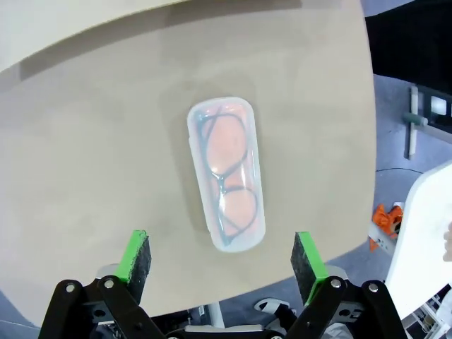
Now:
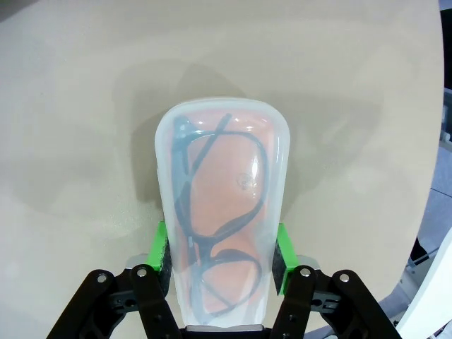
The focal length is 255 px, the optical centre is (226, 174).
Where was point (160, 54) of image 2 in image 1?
[196, 78]
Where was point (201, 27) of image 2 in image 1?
[218, 61]
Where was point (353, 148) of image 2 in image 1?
[311, 124]
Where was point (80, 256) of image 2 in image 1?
[140, 209]
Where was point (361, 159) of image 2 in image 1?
[317, 131]
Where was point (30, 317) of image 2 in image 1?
[82, 280]
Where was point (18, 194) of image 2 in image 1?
[97, 168]
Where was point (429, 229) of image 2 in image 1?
hidden
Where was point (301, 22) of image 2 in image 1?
[272, 54]
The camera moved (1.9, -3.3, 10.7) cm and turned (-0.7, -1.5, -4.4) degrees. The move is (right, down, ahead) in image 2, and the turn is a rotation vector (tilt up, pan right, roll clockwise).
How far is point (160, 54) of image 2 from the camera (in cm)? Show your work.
Same point in image 1: (196, 78)
Lens distortion: too large to triangulate
Estimated depth ≈ 11.7 cm
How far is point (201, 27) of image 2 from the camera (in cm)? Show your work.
Same point in image 1: (218, 61)
Lens distortion: too large to triangulate
Estimated depth ≈ 11.5 cm
